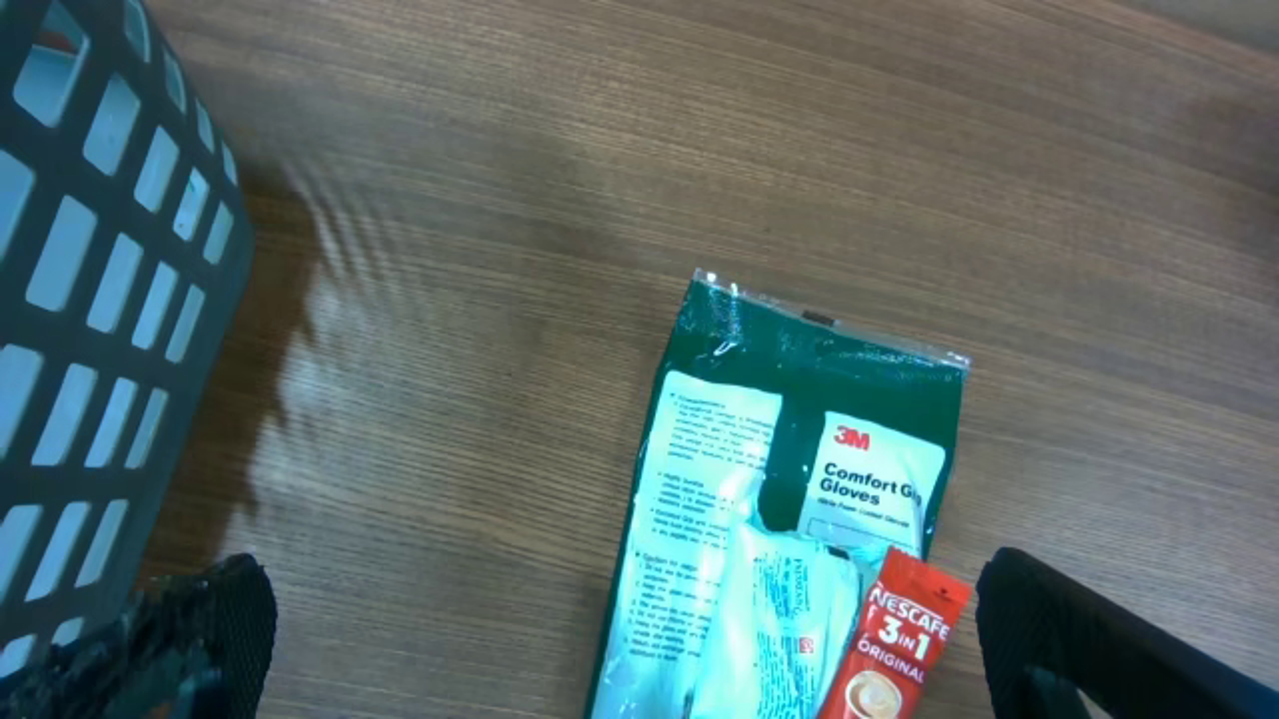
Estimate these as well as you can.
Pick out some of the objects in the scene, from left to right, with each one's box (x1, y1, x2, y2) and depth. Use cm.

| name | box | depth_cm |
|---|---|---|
| gray plastic basket | [0, 0, 254, 675] | 17.7 |
| green glove package | [586, 272, 967, 719] | 28.0 |
| white plastic packet | [689, 523, 861, 719] | 23.3 |
| red coffee stick packet | [817, 549, 971, 719] | 23.1 |

